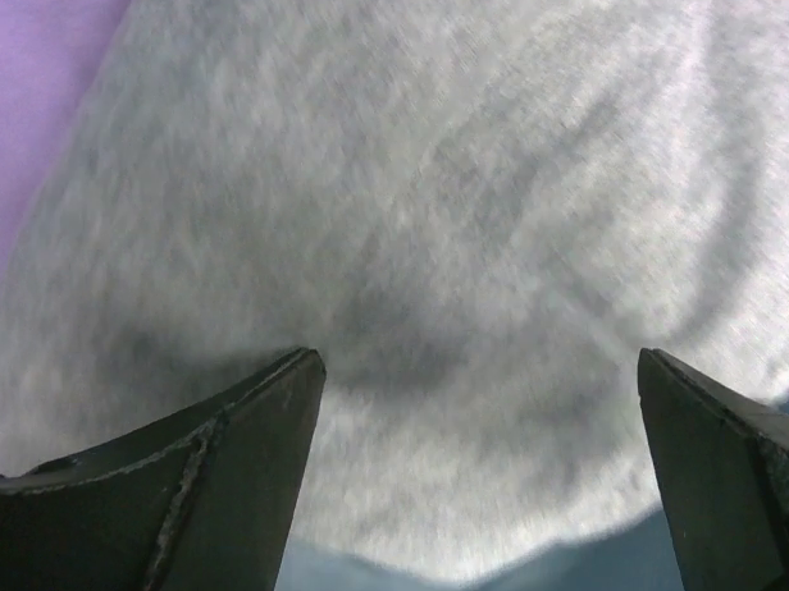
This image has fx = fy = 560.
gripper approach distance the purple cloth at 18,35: 2.5 cm.
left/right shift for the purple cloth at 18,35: Left by 8.9 cm.
